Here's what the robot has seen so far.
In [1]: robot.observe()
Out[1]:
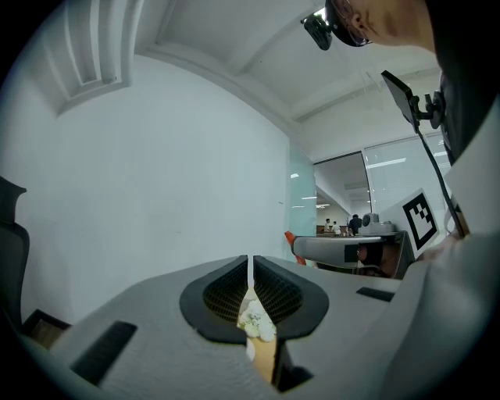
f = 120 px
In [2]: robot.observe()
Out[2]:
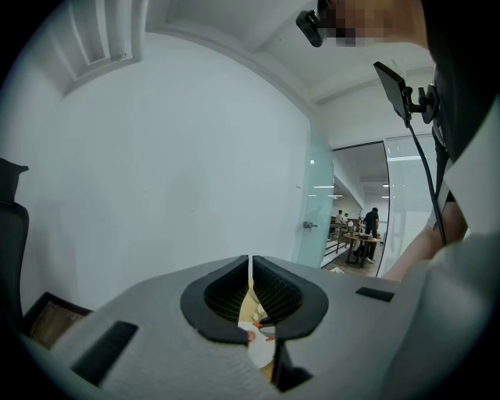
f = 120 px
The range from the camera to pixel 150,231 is 533 millimetres.
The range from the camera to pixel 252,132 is 891 millimetres.
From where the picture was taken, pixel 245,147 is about 864 millimetres away.
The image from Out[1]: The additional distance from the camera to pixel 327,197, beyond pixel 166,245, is 2483 millimetres.
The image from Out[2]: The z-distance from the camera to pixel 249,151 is 883 millimetres.
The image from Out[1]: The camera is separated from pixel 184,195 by 730 millimetres.
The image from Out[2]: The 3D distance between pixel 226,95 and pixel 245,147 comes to 471 millimetres.
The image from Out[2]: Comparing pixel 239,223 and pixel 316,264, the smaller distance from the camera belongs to pixel 239,223.
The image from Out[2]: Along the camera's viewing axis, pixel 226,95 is 755 millimetres out.
